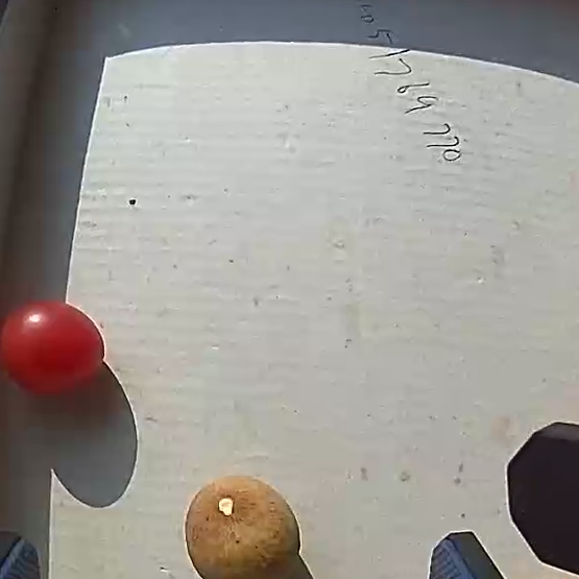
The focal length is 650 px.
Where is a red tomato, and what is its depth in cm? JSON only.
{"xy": [50, 346], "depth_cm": 14.2}
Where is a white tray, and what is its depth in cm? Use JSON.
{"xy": [340, 290], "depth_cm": 15.9}
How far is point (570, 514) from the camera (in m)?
0.07
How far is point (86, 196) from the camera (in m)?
0.17
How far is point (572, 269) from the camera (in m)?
0.16
